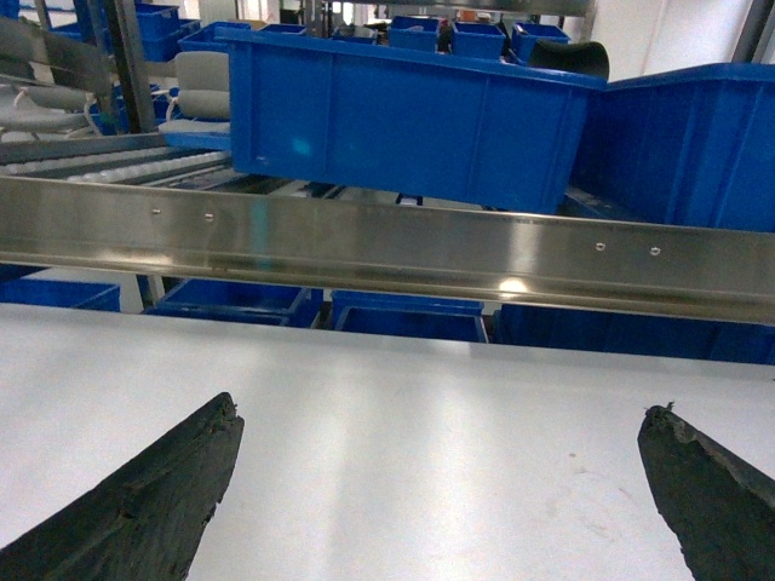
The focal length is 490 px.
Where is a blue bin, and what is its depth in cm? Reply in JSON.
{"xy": [493, 144], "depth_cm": 59.9}
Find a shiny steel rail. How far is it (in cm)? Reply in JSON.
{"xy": [601, 265], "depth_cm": 49.9}
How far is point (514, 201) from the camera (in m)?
0.628
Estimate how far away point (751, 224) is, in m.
0.498
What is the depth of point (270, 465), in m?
0.425
